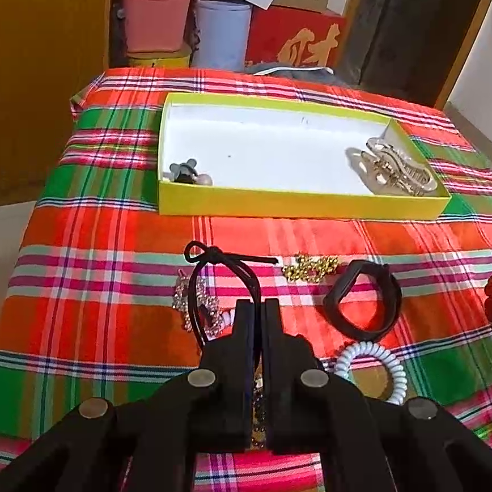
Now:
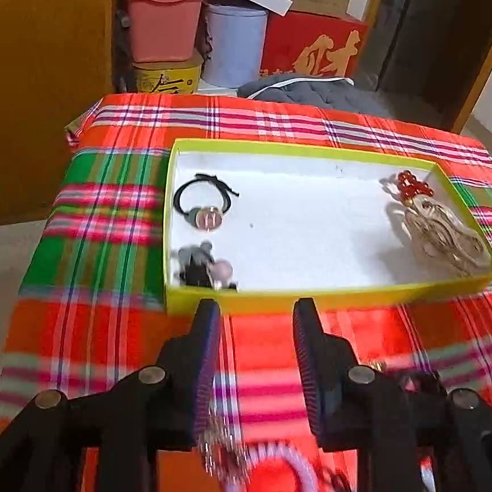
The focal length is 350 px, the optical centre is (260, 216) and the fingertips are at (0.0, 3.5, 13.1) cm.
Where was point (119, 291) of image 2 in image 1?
[121, 199]
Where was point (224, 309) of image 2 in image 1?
[204, 209]
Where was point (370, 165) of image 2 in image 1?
[332, 118]
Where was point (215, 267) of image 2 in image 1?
[198, 178]
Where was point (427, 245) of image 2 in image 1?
[379, 176]
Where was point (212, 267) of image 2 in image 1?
[196, 178]
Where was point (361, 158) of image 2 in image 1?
[324, 112]
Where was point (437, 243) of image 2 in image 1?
[387, 171]
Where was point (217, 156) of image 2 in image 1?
[203, 107]
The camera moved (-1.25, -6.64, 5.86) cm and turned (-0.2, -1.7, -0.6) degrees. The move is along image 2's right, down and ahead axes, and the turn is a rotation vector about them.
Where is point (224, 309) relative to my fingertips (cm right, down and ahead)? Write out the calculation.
Match in image 1: (204, 209)
Lens distortion: small
With the camera's turn undone = (204, 209) rotated by (0.2, 1.7, 0.6) degrees = (215, 207)
Disparity in y = 207 − 309 = -102 px
Pixels from centre = 207 − 216 = -9 px
Depth = (focal length × move down − pixels from centre × move ahead) ÷ disparity = (350 × (-6.64) − (-9) × 5.86) ÷ (-102) = (-2324 − (-52.74)) ÷ (-102) = -2271.26 ÷ (-102) = 22.3 cm
Right of the camera ≈ -2.4 cm
Down from the camera ≈ 6.1 cm
From the fingertips = (right, down, depth) − fingertips = (-2.4, 6.1, 22.3) − (0.0, 3.5, 13.1) = (-2.4, 2.6, 9.2) cm
If I closed now, would that point be between the fingertips? no
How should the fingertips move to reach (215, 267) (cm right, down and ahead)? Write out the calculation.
Match in image 1: (198, 178)
Lens distortion: small
With the camera's turn undone = (198, 178) rotated by (0.2, 1.7, 0.6) degrees = (209, 176)
Disparity in y = 176 − 267 = -91 px
Pixels from centre = 176 − 216 = -40 px
Depth = (focal length × move down − pixels from centre × move ahead) ÷ disparity = (350 × (-6.64) − (-40) × 5.86) ÷ (-91) = (-2324 − (-234.4)) ÷ (-91) = -2089.6 ÷ (-91) = 23.0 cm
Right of the camera = (x − centre x) × depth ÷ focal length = (215 − 260) × 23.0 ÷ 350 = -3.0 cm
Down from the camera = (y − centre y) × depth ÷ focal length = (267 − 216) × 23.0 ÷ 350 = 3.4 cm
From the fingertips = (right, down, depth) − fingertips = (-3.0, 3.4, 23.0) − (0.0, 3.5, 13.1) = (-3.0, -0.1, 9.9) cm
If I closed now, would that point be between the fingertips? no
